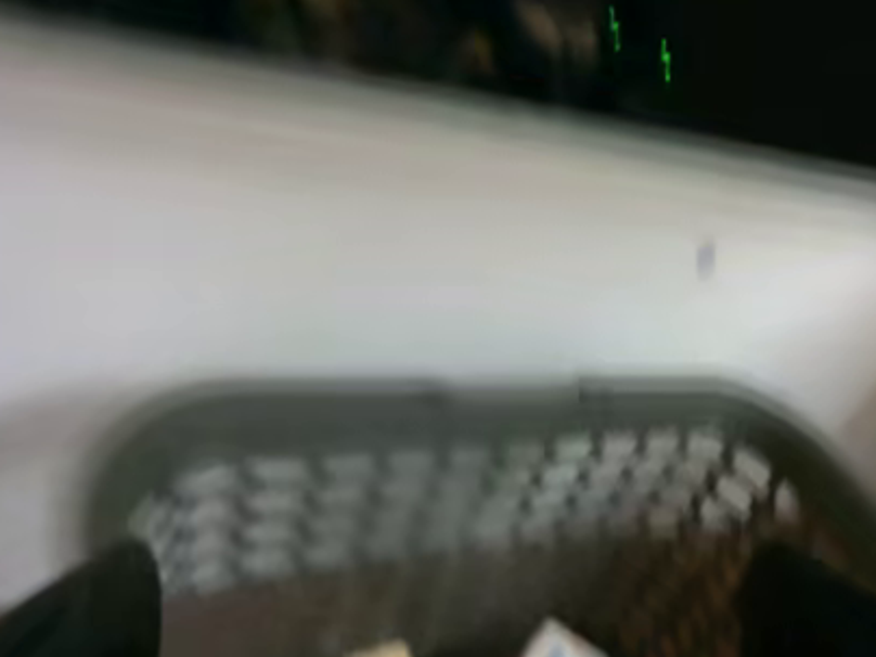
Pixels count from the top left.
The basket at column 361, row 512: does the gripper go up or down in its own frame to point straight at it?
down
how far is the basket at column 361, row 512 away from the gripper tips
317 mm
